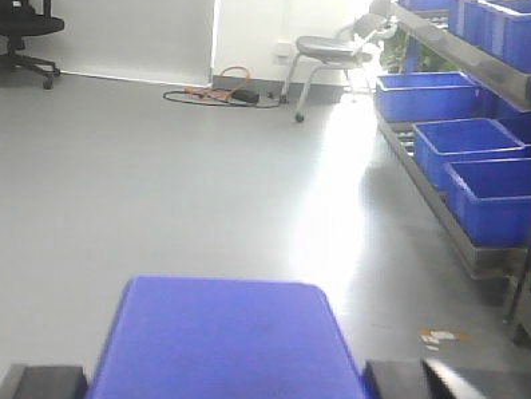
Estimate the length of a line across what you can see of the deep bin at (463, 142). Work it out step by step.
Real span: about 36.7 cm
Edge pixels: (417, 163), (502, 126)
Span in pixels = sqrt((502 - 417)^2 + (163 - 126)^2) = 93 px
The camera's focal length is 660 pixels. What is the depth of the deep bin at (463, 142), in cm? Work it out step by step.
Distance from the camera = focal length * real span / span in pixels = 660 * 36.7 / 93 = 260.5 cm
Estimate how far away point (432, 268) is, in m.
2.320
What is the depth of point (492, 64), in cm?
204.1
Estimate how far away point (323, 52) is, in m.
3.971
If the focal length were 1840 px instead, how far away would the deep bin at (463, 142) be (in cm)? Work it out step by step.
Distance from the camera = focal length * real span / span in pixels = 1840 * 36.7 / 93 = 726.1 cm
